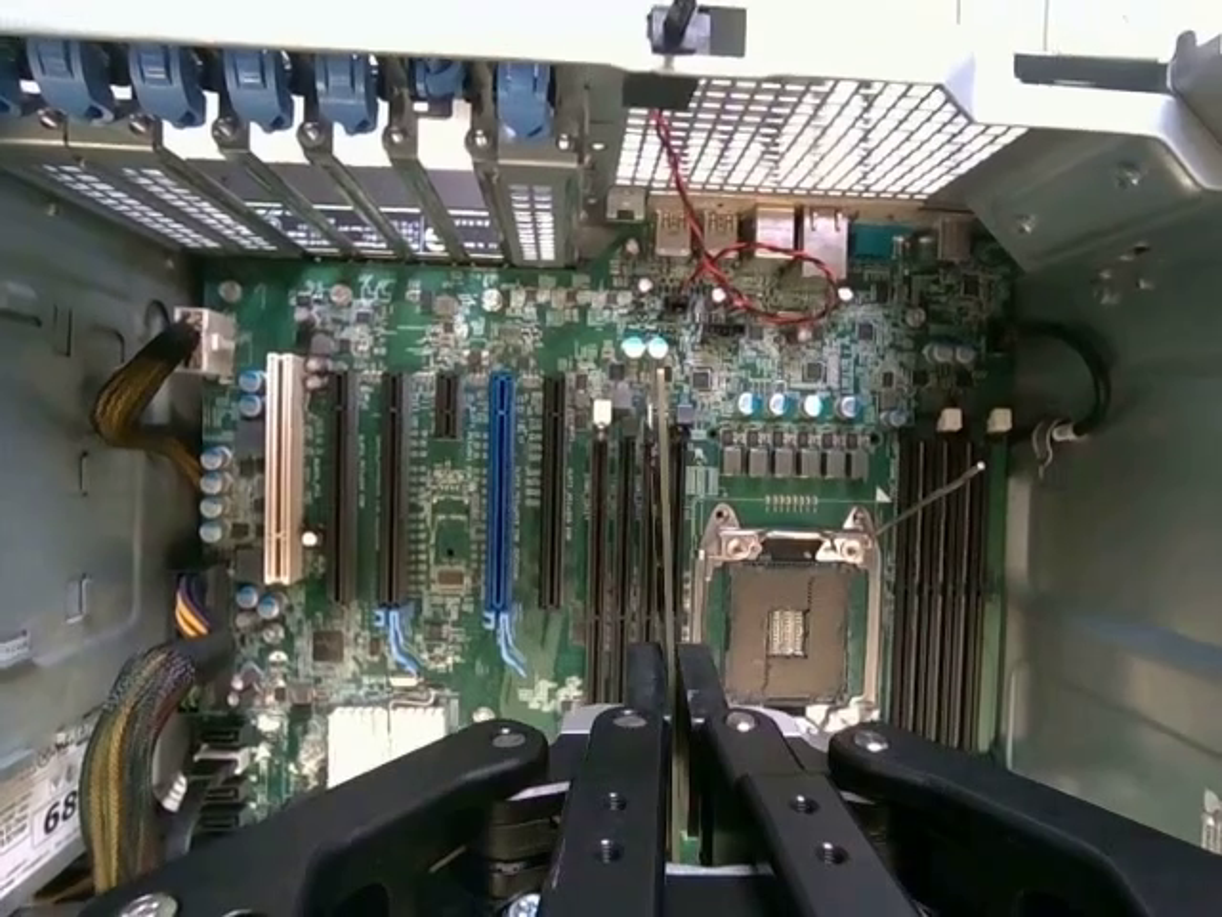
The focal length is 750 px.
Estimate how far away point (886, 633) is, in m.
0.310
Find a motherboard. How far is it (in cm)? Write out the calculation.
Location: (451, 453)
Opposite edges: (204, 547), (897, 493)
Apparent size = sqrt((897 - 204)^2 + (547 - 493)^2) = 695 px
Actual size: about 27.7 cm
Depth = focal length * actual size / apparent size = 750 * 27.7 / 695 = 29.9 cm
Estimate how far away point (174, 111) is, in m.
0.173
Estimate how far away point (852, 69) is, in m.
0.150
